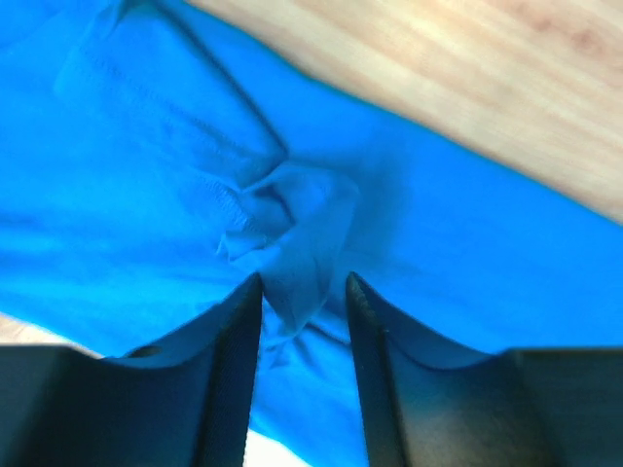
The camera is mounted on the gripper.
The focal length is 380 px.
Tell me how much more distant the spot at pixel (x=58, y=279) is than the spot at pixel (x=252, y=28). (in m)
0.030 metres

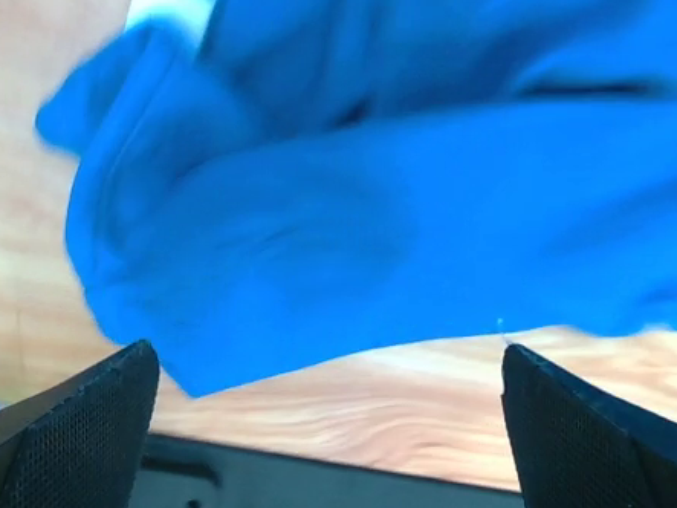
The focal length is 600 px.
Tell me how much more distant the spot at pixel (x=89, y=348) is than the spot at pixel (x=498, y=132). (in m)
0.035 metres

